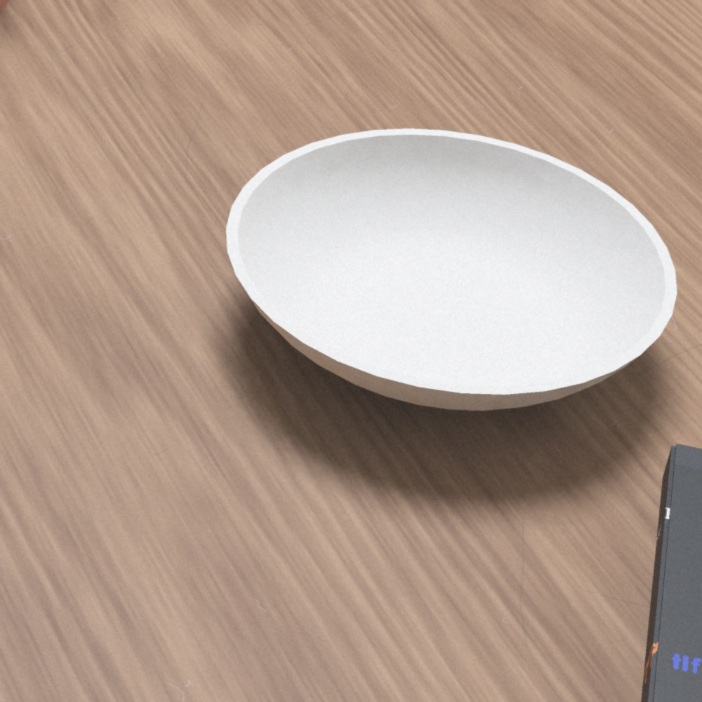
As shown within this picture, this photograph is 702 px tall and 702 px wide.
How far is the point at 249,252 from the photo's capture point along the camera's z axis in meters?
0.502

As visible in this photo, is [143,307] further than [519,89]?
No

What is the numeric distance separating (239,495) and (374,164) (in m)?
0.129

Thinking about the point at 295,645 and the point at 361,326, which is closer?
the point at 295,645

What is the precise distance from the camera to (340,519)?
455 mm

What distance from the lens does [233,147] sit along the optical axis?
22.84 inches

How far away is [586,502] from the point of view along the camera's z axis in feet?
1.540

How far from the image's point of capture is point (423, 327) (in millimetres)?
512

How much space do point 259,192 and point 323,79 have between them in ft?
0.369

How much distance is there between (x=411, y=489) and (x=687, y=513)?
0.221 ft

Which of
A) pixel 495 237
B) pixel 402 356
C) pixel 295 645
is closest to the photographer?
pixel 295 645

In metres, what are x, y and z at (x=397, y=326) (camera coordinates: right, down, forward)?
(0.013, -0.007, 0.511)

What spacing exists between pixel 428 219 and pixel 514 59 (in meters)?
0.120

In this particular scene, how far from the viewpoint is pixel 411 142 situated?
54.7 cm

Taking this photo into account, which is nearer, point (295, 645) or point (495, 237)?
point (295, 645)

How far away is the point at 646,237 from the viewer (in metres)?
0.519

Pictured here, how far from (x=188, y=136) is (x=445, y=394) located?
0.163 m

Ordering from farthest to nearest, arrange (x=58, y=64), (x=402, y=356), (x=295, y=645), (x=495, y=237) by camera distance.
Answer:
(x=58, y=64), (x=495, y=237), (x=402, y=356), (x=295, y=645)

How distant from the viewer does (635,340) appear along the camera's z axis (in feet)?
1.607

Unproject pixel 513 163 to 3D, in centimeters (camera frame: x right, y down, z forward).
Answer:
(4.7, -5.4, 54.7)

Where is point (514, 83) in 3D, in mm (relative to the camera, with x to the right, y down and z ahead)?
(55, -89, 631)

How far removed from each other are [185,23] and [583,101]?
136 millimetres

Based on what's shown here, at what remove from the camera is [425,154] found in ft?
1.799
